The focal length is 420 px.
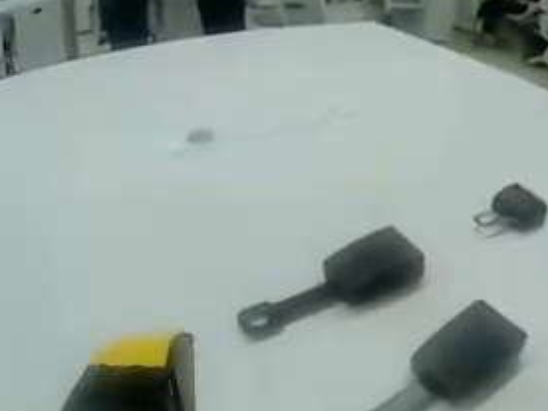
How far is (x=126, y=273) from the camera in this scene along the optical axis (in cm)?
36.1

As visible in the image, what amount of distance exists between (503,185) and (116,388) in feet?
1.538

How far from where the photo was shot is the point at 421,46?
94.6 centimetres

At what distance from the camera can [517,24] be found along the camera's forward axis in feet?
10.514

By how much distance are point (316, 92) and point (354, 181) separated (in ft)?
0.914

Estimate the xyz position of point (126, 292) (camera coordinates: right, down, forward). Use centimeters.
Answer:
(-13.1, 7.5, 34.2)

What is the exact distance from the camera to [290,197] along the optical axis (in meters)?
0.446

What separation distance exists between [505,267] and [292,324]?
195mm

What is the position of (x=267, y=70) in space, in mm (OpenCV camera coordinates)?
(-22, -256, 791)

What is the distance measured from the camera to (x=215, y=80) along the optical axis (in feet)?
2.444

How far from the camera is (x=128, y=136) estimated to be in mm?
575

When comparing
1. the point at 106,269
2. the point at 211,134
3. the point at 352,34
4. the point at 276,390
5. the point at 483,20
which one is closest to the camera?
the point at 276,390

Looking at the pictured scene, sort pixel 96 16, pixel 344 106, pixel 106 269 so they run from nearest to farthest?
pixel 106 269 → pixel 344 106 → pixel 96 16

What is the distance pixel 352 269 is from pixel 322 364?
0.261ft

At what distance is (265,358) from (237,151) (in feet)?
0.973

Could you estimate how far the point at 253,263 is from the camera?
0.368 meters

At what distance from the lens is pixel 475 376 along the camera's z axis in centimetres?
22.9

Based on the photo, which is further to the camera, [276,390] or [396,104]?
[396,104]

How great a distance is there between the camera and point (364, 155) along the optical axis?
20.07 inches

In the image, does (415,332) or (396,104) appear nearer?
(415,332)

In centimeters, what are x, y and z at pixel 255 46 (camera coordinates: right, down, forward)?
(-5.9, -35.9, 93.5)

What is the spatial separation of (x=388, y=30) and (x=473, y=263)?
938mm

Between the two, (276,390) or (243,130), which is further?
(243,130)
